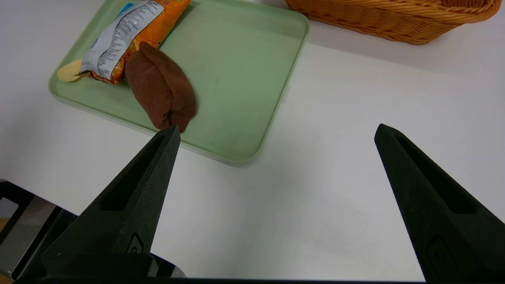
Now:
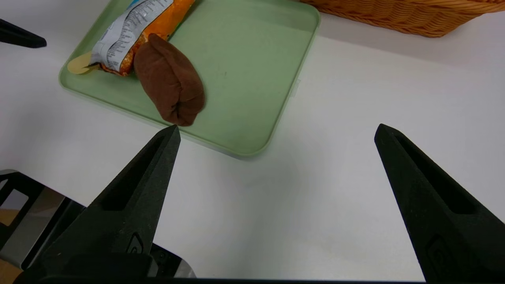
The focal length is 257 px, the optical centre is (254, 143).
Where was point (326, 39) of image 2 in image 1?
[316, 46]
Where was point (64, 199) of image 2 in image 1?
[55, 208]
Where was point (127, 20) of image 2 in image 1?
[117, 28]
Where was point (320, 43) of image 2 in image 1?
[310, 50]
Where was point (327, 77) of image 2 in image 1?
[316, 84]
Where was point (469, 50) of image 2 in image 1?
[452, 57]
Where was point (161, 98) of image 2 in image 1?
[153, 106]
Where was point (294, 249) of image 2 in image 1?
[287, 254]
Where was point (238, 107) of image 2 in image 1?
[229, 113]
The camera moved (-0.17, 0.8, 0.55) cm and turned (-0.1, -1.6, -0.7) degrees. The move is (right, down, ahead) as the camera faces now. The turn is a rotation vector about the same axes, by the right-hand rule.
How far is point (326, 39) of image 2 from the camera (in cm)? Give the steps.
Same point in image 1: (316, 46)
Lens distortion: small
With the camera's turn undone = (316, 46) rotated by (0.1, 1.6, 0.7) degrees = (325, 46)
Disparity in y = 46 − 39 = 7 px, too small to triangulate
Depth ≈ 38.8 cm
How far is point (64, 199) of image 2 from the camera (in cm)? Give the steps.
Same point in image 1: (55, 208)
Lens distortion: small
With the camera's turn undone = (55, 208) rotated by (0.1, 1.6, 0.7) degrees = (66, 204)
Disparity in y = 204 − 199 = 5 px, too small to triangulate
Depth ≈ 39.4 cm
